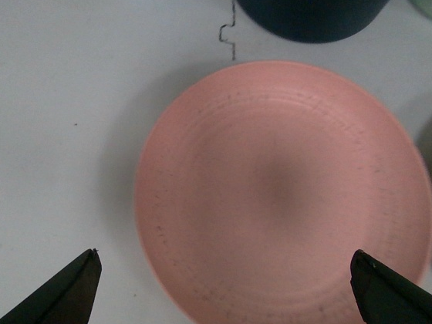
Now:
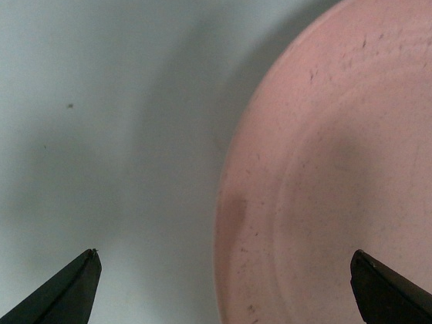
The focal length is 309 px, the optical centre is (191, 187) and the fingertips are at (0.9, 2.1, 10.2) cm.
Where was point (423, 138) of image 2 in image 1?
[262, 146]
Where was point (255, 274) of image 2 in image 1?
[164, 211]
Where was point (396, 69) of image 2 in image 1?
[249, 110]
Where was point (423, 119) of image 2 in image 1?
[264, 135]
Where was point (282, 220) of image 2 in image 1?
[182, 184]
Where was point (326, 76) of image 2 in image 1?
[209, 112]
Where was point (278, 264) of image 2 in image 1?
[178, 208]
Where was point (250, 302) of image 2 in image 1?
[158, 224]
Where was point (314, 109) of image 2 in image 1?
[202, 129]
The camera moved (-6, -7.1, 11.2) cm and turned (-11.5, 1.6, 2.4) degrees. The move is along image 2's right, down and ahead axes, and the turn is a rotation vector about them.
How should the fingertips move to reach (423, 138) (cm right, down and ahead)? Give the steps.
Same point in image 1: (262, 146)
Lens distortion: small
Without the rotation = (262, 146) rotated by (11.5, -1.6, -2.4) degrees = (253, 78)
Parallax in x = 253 - 423 = -170 px
Pixels from centre = 253 - 191 = 62 px
Depth = (focal length · move right - pixels from centre · move ahead) / parallax = (309 · (-6) - 62 · 11.2) / (-170) = (-1854 - 694.4) / (-170) = -2548.4 / (-170) = 15.0 cm
Right of the camera = (x - centre x) · depth / focal length = (423 - 191) · 15.0 / 309 = 11.3 cm
Down from the camera = (y - centre y) · depth / focal length = (138 - 187) · 15.0 / 309 = -2.4 cm
From the fingertips = (right, down, depth) - fingertips = (11.3, -2.4, 15.0) - (0.9, 2.1, 10.2) = (10.4, -4.5, 4.8) cm
Between the fingers? no
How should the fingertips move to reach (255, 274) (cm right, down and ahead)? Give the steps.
Same point in image 1: (164, 211)
Lens distortion: small
Without the rotation = (164, 211) rotated by (11.5, -1.6, -2.4) degrees = (155, 150)
Parallax in y = 150 - 274 = -124 px
Pixels from centre = 150 - 187 = -37 px
Depth = (focal length · move down - pixels from centre · move ahead) / parallax = (309 · (-7.1) - (-37) · 11.2) / (-124) = (-2193.9 - (-414.4)) / (-124) = -1779.5 / (-124) = 14.4 cm
Right of the camera = (x - centre x) · depth / focal length = (255 - 191) · 14.4 / 309 = 3.0 cm
Down from the camera = (y - centre y) · depth / focal length = (274 - 187) · 14.4 / 309 = 4.1 cm
From the fingertips = (right, down, depth) - fingertips = (3.0, 4.1, 14.4) - (0.9, 2.1, 10.2) = (2.1, 2.0, 4.2) cm
Between the fingers? no
